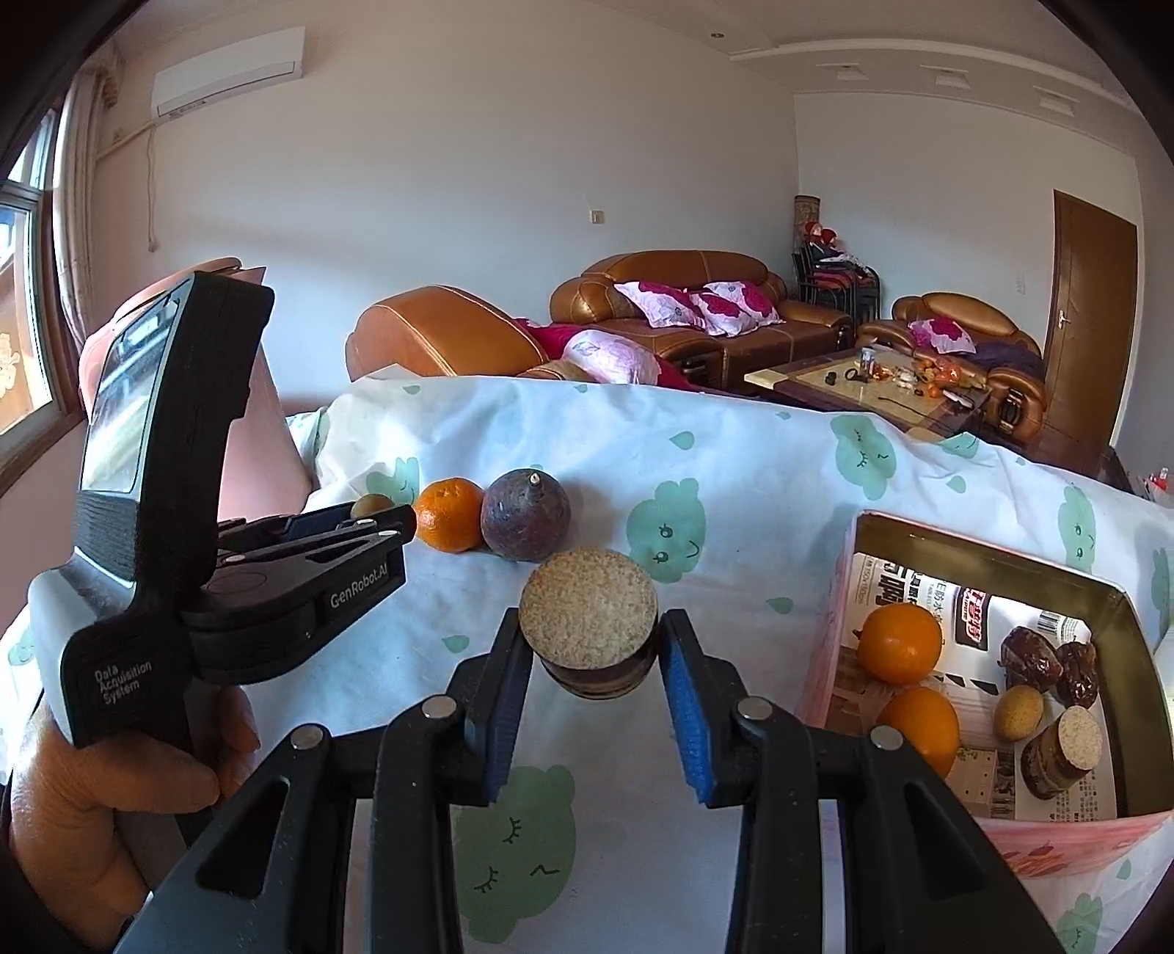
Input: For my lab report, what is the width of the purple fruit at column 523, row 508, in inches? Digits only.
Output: 1.9
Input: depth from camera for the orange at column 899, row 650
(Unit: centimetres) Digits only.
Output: 14.7
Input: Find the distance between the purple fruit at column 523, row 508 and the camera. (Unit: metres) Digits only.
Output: 0.229
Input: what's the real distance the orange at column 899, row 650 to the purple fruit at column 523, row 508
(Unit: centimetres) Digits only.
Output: 19.0
